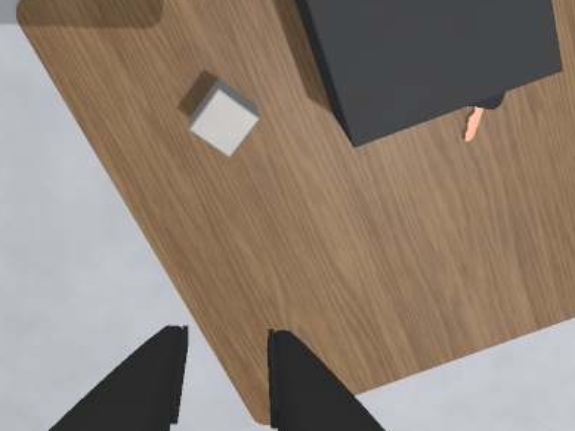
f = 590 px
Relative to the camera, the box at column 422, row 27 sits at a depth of 0.312 m.
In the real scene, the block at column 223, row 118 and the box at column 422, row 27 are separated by 0.125 m, point to point.
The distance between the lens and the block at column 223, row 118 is 0.361 m.
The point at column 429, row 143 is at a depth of 0.416 m.
